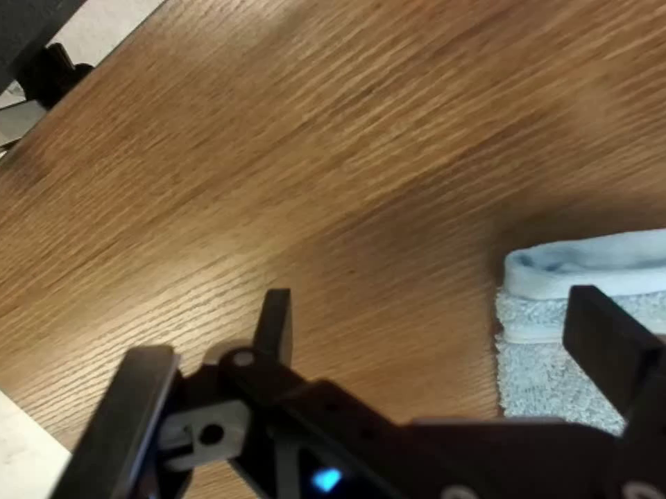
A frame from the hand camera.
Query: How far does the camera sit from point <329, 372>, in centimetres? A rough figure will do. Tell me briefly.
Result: 26 cm.
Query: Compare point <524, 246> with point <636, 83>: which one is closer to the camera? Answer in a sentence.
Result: Point <636, 83> is the nearer one.
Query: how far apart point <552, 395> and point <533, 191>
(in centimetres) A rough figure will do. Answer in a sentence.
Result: My estimate is 10 cm.
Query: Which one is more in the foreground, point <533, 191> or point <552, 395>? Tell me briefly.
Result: point <533, 191>
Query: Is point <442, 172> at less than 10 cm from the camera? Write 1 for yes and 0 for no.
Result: 0
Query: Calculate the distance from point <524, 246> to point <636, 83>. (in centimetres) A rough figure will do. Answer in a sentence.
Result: The distance is about 7 cm.
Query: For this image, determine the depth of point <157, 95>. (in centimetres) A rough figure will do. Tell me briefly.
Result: Roughly 20 cm.
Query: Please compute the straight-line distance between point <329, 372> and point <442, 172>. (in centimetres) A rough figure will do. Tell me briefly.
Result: roughly 12 cm
